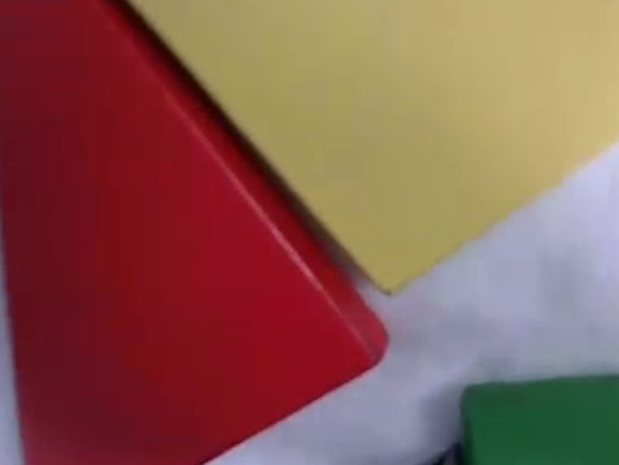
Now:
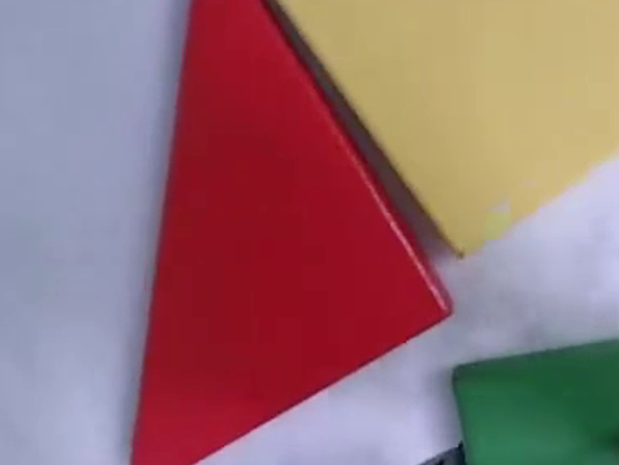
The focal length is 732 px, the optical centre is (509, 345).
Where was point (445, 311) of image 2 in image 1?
[373, 359]
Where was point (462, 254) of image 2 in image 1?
[390, 293]
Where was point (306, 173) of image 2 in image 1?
[176, 198]
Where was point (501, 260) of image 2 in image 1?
[452, 282]
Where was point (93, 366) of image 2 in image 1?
out of view
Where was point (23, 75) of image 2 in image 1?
out of view
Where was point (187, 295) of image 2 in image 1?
[55, 347]
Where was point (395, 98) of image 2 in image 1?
[282, 95]
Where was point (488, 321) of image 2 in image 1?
[441, 351]
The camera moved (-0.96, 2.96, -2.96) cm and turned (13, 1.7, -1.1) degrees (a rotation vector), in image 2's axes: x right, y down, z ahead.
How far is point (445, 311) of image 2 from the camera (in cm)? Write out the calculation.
Same point in image 1: (373, 359)
Lens distortion: small
Without the rotation = (373, 359) rotated by (-13, -1.7, 1.1) degrees = (344, 526)
Parallax in y = 526 - 311 = 215 px
Pixels from centre = 526 - 345 = 181 px
Depth = (focal length * move down - pixels from centre * move ahead) / parallax = (732 * 2.96 - 181 * (-2.96)) / 215 = (2166.72 - (-535.76)) / 215 = 2702.48 / 215 = 12.6 cm
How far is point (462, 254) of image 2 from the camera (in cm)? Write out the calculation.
Same point in image 1: (390, 293)
Lens distortion: small
Without the rotation = (390, 293) rotated by (-13, -1.7, 1.1) degrees = (366, 458)
Parallax in y = 458 - 254 = 204 px
Pixels from centre = 458 - 345 = 113 px
Depth = (focal length * move down - pixels from centre * move ahead) / parallax = (732 * 2.96 - 113 * (-2.96)) / 204 = (2166.72 - (-334.48)) / 204 = 2501.2 / 204 = 12.3 cm
